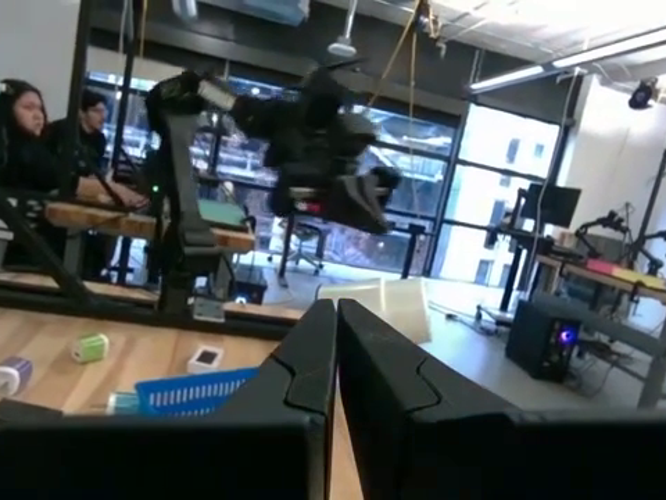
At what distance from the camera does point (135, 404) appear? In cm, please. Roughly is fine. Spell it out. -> Forty-five centimetres
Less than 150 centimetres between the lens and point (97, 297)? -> Yep
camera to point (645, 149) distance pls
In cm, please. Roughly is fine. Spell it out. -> Three hundred ninety-nine centimetres
